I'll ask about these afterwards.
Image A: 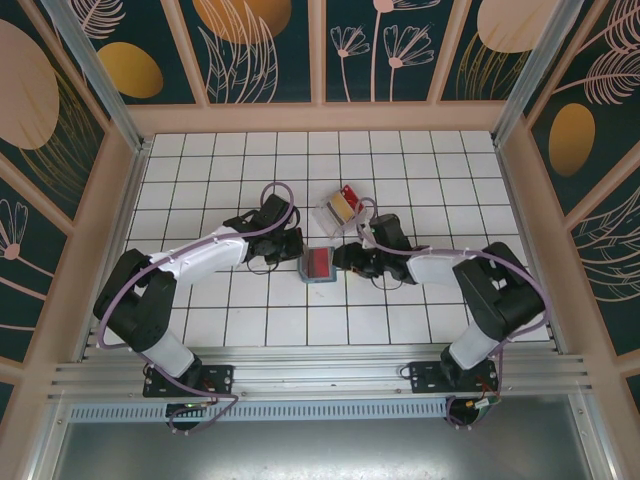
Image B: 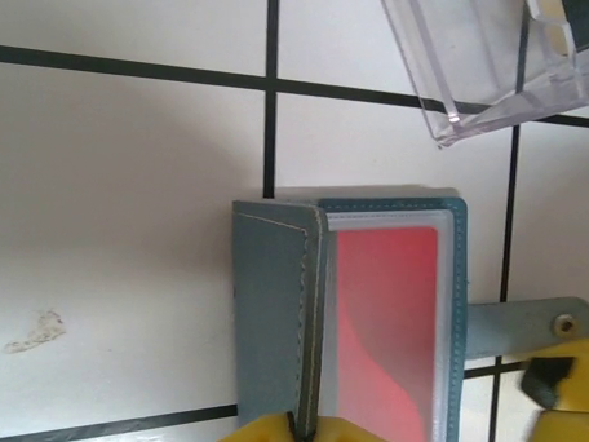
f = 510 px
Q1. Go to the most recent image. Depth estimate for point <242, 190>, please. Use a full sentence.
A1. From the lens, point <242, 190> is about 15.4 centimeters away.

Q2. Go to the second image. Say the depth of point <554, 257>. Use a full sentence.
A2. The camera is separated from point <554, 257> by 20.9 centimeters.

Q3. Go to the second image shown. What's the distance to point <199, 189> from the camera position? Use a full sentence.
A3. The z-distance from the camera to point <199, 189> is 14.8 centimeters.

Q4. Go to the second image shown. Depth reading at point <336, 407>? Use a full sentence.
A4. The range from the camera to point <336, 407> is 15.6 centimeters.

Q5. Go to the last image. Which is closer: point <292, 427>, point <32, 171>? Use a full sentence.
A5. Of point <292, 427> and point <32, 171>, the one in front from the camera's view is point <292, 427>.

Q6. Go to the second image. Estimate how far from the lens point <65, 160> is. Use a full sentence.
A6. From the lens, point <65, 160> is about 13.4 centimeters away.

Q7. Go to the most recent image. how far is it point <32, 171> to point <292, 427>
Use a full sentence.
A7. As the crow flies, point <32, 171> to point <292, 427> is 9.4 centimeters.

